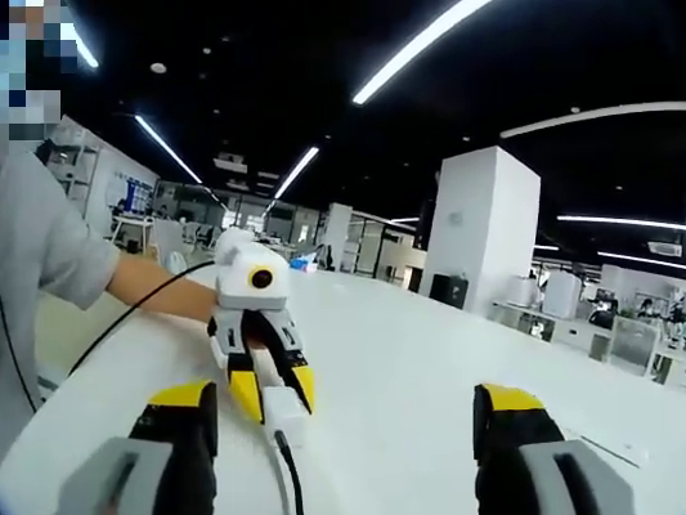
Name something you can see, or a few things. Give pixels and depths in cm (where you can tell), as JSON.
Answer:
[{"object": "adapter", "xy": [283, 410], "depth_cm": 18.8}, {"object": "cable", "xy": [299, 504]}]

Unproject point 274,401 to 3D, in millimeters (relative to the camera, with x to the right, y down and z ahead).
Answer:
(-56, 117, 195)

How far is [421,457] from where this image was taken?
0.194m

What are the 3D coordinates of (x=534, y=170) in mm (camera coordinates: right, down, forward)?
(2674, -1258, 2986)

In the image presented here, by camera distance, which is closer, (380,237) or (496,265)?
(496,265)

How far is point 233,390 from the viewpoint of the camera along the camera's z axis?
19.9 centimetres

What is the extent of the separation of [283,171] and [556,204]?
17.491 feet

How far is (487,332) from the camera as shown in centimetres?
82.1

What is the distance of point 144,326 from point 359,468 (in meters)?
0.363

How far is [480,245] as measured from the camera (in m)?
2.780

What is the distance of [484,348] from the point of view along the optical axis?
62.2 centimetres

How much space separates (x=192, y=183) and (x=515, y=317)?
22.359 feet

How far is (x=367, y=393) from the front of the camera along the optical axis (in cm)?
31.7

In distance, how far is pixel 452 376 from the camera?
1.335 feet

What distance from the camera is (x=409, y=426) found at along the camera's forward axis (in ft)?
0.815

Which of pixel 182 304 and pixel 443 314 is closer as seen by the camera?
pixel 182 304

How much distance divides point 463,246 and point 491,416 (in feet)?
10.668

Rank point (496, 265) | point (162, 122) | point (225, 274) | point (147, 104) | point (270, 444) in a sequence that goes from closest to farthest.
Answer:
point (270, 444) → point (225, 274) → point (496, 265) → point (147, 104) → point (162, 122)
